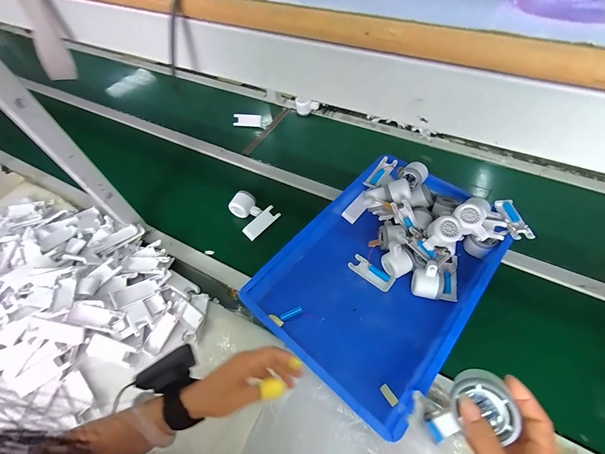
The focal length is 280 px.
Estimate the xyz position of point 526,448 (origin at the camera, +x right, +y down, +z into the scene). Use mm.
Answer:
(214, 212, 266)

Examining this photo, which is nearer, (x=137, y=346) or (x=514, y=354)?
(x=137, y=346)

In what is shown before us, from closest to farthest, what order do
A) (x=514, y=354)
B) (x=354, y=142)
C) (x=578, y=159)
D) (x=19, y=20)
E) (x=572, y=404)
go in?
(x=578, y=159), (x=19, y=20), (x=572, y=404), (x=514, y=354), (x=354, y=142)

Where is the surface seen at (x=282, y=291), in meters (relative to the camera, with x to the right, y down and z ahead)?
(-0.046, 0.147, 0.637)

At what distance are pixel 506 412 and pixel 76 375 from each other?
0.709 m

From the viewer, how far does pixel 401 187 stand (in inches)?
26.68

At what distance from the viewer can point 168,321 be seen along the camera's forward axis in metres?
0.583

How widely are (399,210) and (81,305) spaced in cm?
71.5

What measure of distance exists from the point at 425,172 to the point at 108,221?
31.64 inches

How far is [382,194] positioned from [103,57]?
1452mm

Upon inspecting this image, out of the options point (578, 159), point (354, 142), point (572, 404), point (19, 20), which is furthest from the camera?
point (354, 142)

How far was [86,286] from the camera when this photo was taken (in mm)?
591

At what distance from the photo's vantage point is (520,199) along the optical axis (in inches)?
31.02

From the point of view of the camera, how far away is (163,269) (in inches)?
24.82

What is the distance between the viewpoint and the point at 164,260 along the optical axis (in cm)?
63.9

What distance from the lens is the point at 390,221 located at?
69.0 cm

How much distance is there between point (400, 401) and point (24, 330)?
2.466 ft

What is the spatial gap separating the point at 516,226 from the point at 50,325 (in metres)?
0.996

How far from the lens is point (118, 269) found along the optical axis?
0.620m

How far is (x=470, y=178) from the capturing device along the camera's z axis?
845 mm

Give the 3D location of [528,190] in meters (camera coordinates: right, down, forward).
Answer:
(0.644, -0.104, 0.792)

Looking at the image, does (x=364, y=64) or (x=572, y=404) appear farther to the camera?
(x=572, y=404)

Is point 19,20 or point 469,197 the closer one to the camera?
point 19,20
